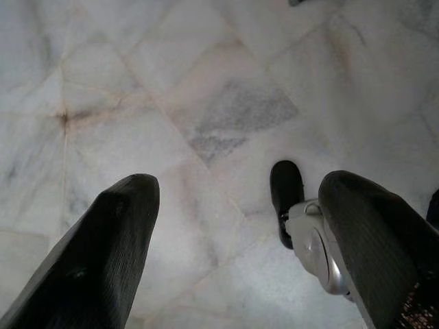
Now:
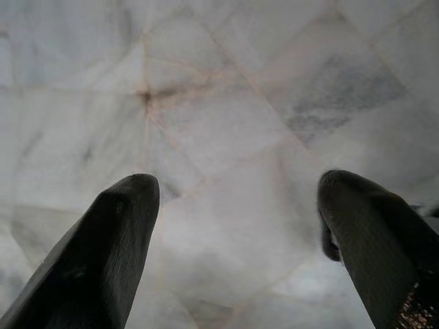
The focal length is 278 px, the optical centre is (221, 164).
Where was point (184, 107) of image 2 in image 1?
[97, 129]
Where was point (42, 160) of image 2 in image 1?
out of view
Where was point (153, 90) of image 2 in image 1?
[70, 112]
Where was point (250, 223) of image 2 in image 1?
[158, 238]
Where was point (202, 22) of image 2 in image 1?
[114, 48]
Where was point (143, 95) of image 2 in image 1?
[61, 117]
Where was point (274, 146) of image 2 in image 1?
[179, 165]
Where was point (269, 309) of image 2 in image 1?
[177, 320]
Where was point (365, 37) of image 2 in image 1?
[261, 61]
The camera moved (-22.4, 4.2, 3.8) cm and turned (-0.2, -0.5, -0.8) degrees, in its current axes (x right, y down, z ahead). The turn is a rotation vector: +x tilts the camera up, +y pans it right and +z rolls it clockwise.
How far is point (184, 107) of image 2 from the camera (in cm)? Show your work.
In image 1: (97, 129)
Lens distortion: small
With the camera's turn undone = (97, 129) rotated by (0.2, 0.5, 0.8) degrees = (100, 126)
Disparity in x = 100 - 184 = -84 px
Pixels from centre = 100 - 221 = -121 px
Depth = (focal length × move right - pixels from centre × move ahead) / disparity = (278 × (-22.4) - (-121) × 3.8) / (-84) = (-6227.2 - (-459.8)) / (-84) = -5767.4 / (-84) = 68.7 cm
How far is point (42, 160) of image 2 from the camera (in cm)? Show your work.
In image 1: out of view, so can't triangulate
Depth ≈ 81.2 cm
